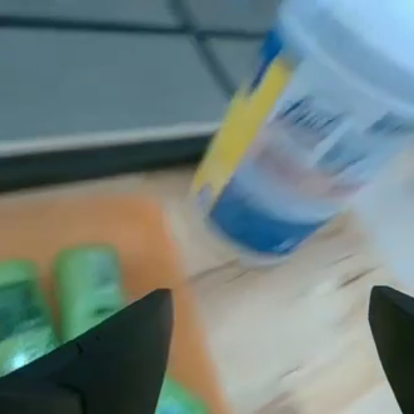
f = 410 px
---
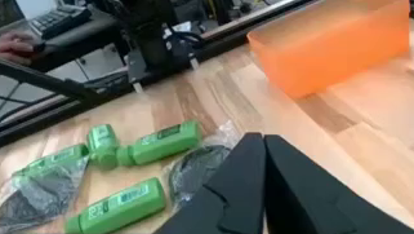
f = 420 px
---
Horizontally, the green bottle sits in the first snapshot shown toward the left.
